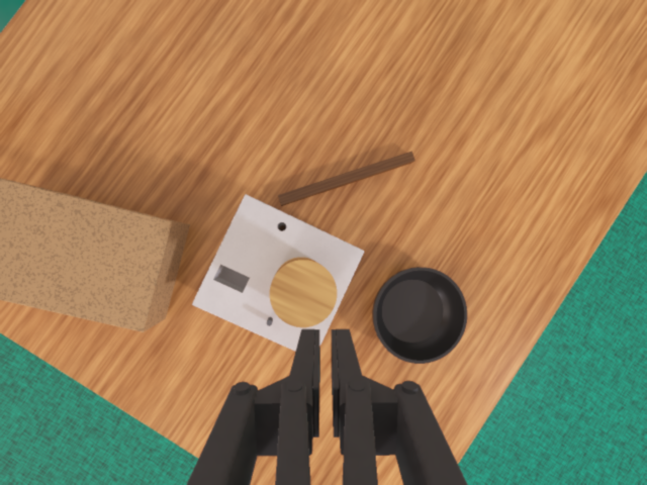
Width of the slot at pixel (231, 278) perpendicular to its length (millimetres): 13
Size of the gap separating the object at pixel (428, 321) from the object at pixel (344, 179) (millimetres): 88
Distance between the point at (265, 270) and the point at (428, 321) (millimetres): 159
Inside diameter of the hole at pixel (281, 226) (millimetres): 7
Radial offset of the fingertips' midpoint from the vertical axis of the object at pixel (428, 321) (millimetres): 99
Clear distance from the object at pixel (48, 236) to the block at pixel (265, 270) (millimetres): 28
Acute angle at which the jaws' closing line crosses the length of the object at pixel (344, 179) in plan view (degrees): 18
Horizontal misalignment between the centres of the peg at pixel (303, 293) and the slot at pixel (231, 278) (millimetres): 53
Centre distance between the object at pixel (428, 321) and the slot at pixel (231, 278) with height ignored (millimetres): 159
